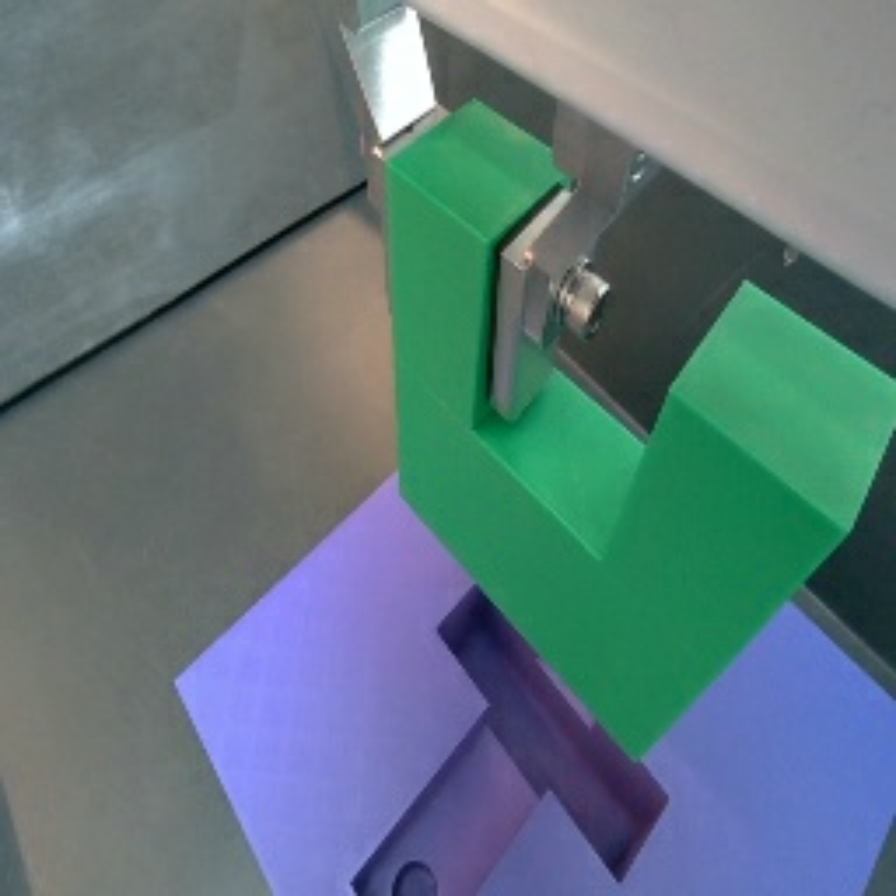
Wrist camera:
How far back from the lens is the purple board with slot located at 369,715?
approximately 23.1 cm
